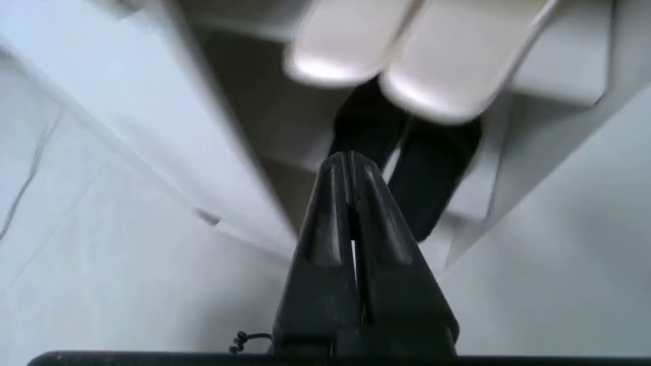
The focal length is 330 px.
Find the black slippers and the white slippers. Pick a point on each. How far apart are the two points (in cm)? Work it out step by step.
Black slippers: at (427, 174), depth ≈ 47.5 cm
White slippers: at (408, 51), depth ≈ 28.6 cm
Gap in the image plane ≈ 12.8 cm
Depth gap = 47.5 − 28.6 = 18.9 cm
Straight-line distance = √(gap in the image plane² + depth gap²) = √(12.8² + 18.9²) = 22.8 cm
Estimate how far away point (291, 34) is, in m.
0.333
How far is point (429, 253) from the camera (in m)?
0.683
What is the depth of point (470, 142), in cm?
50.4
